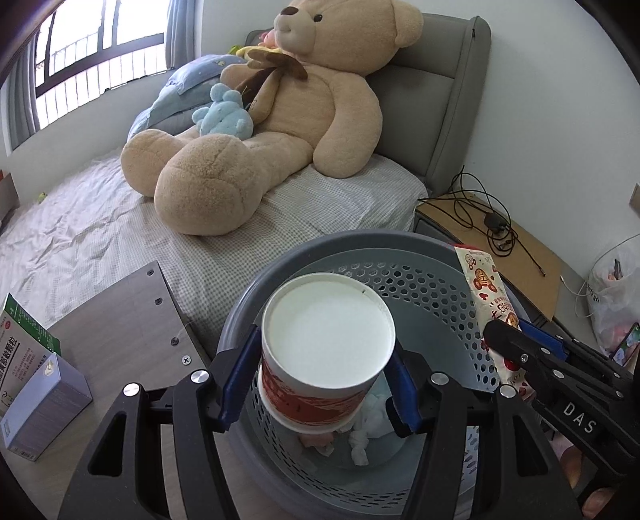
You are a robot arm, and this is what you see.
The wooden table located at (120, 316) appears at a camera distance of 178mm.
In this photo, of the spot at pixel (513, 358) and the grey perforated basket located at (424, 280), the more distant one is the grey perforated basket located at (424, 280).
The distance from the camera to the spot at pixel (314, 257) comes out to 228mm.
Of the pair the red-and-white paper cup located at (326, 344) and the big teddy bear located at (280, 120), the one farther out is the big teddy bear.
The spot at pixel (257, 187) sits 369mm from the camera.
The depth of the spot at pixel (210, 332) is 339mm.
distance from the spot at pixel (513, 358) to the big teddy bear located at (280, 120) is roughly 753mm
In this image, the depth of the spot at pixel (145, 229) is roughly 439mm.
